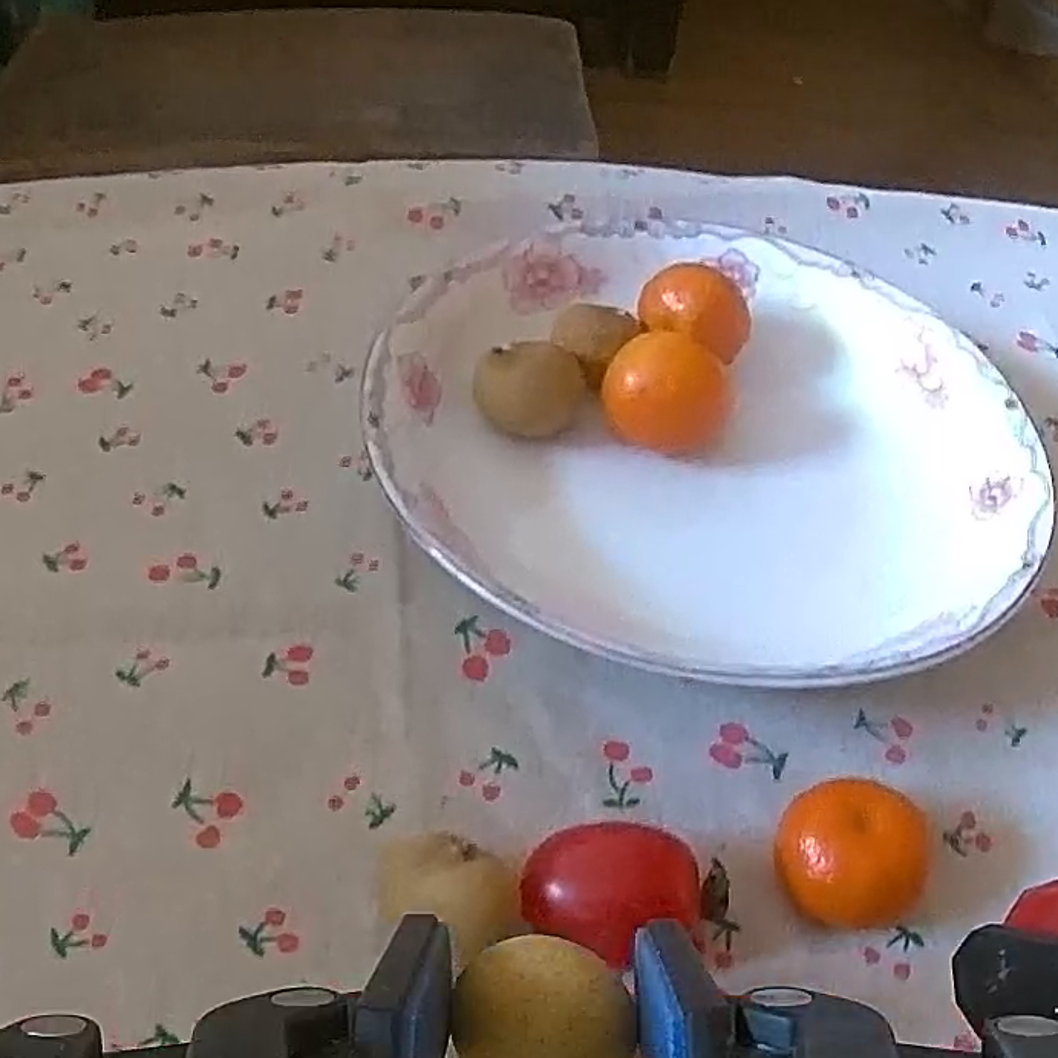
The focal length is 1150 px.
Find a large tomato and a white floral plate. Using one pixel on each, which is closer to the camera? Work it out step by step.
Large tomato: at (596, 881), depth ~ 21.9 cm
White floral plate: at (859, 529), depth ~ 30.8 cm
Comparison: 21.9 < 30.8
Answer: large tomato
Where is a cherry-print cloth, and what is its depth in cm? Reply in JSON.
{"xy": [0, 653], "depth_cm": 26.0}
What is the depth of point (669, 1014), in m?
0.120
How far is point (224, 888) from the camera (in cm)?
23.4
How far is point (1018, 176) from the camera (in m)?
0.989
